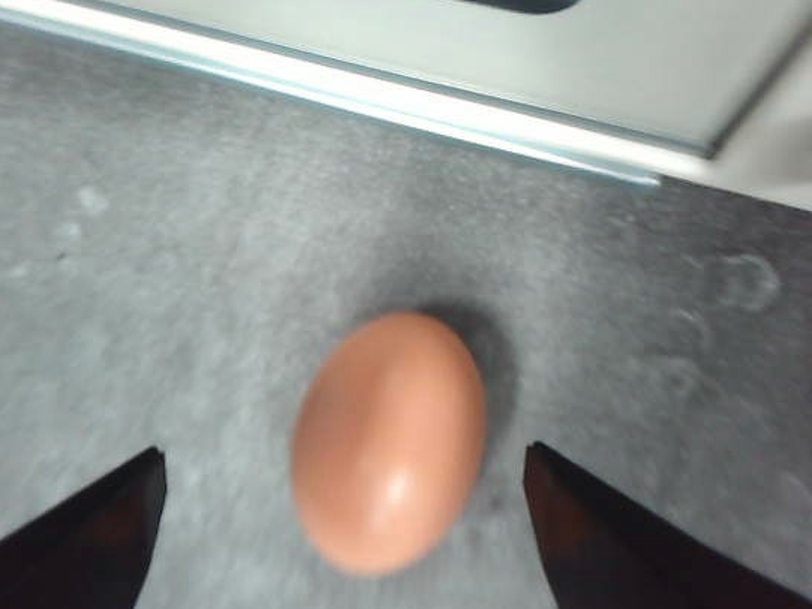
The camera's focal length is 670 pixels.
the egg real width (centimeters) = 4.3
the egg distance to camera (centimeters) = 14.6
